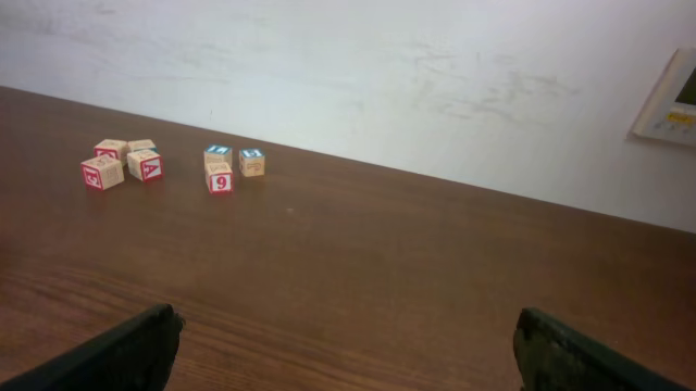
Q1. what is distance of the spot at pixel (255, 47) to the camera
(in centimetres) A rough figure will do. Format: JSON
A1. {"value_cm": 58}

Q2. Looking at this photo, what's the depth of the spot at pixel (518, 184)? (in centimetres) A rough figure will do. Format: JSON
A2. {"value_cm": 61}

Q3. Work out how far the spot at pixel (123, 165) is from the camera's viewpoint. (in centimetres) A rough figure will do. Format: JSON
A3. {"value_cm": 48}

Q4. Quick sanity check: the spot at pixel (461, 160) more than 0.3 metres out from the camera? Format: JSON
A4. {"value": true}

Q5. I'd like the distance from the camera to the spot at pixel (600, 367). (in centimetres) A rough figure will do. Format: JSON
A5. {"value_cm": 6}

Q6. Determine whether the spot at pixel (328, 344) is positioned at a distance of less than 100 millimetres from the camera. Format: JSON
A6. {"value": false}

